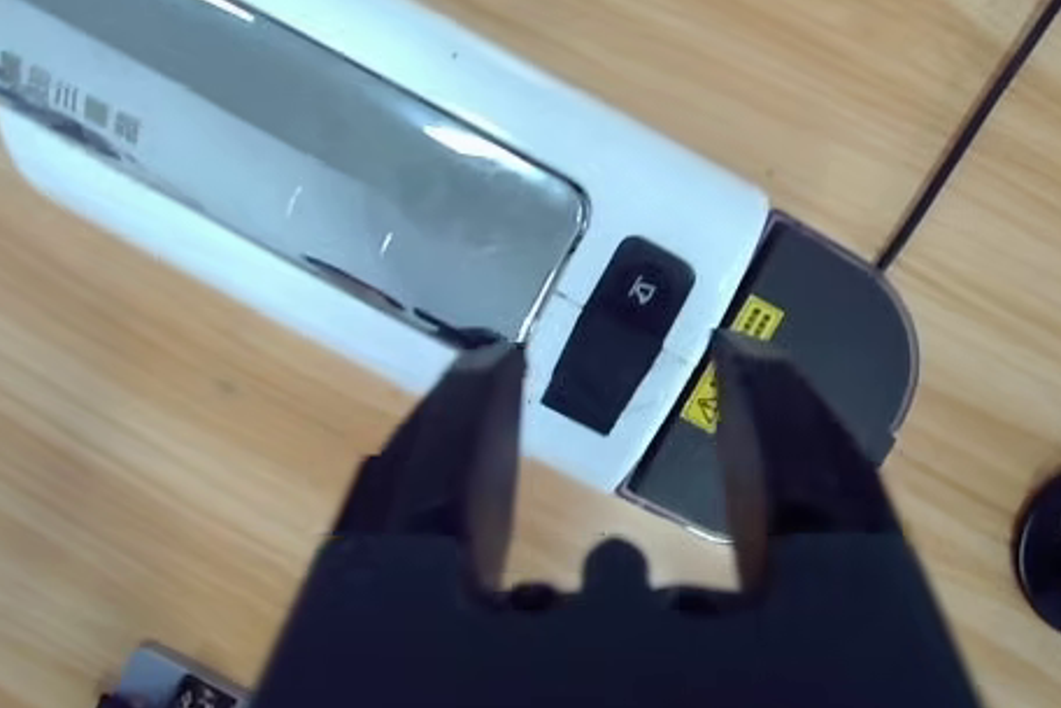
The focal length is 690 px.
The width of the black button is 0.8 inches.
